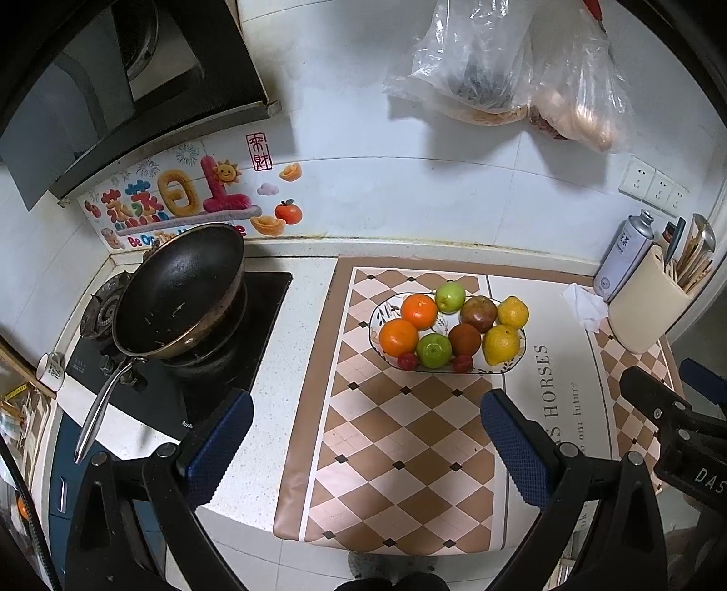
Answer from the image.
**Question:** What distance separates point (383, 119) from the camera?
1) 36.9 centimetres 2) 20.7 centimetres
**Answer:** 1)

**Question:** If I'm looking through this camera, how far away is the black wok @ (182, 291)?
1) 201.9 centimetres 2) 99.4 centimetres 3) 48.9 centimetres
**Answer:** 3)

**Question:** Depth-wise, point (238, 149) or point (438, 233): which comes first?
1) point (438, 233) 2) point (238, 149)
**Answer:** 2)

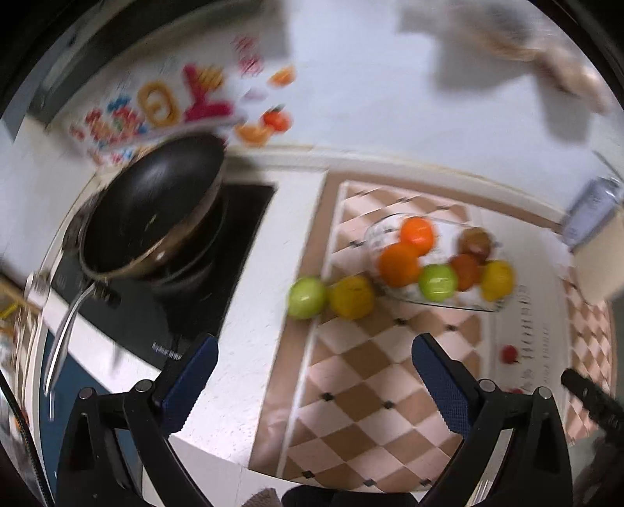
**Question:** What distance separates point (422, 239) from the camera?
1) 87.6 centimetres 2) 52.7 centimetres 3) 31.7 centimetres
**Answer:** 3)

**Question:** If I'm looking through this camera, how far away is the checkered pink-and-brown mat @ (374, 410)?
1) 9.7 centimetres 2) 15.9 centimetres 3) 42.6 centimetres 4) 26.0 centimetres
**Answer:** 4)

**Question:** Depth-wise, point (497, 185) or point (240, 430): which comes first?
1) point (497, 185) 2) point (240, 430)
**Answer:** 2)

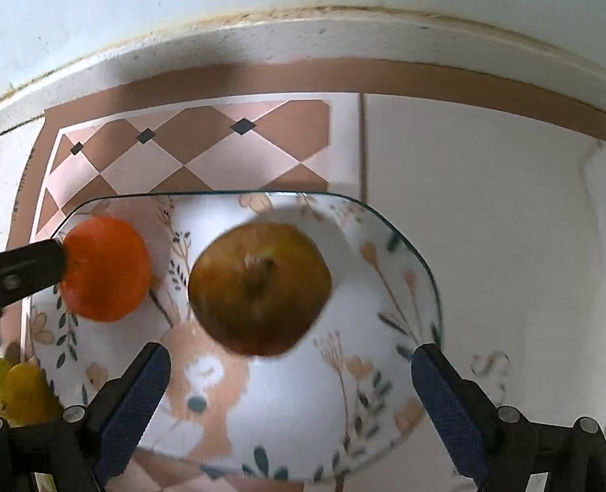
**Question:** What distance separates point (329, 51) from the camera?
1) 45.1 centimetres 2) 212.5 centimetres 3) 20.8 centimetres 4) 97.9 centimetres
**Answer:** 3)

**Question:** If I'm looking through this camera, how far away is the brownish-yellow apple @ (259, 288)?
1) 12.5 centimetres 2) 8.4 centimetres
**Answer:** 1)

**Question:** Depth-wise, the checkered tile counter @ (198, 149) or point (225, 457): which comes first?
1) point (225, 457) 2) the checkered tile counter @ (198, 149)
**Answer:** 1)

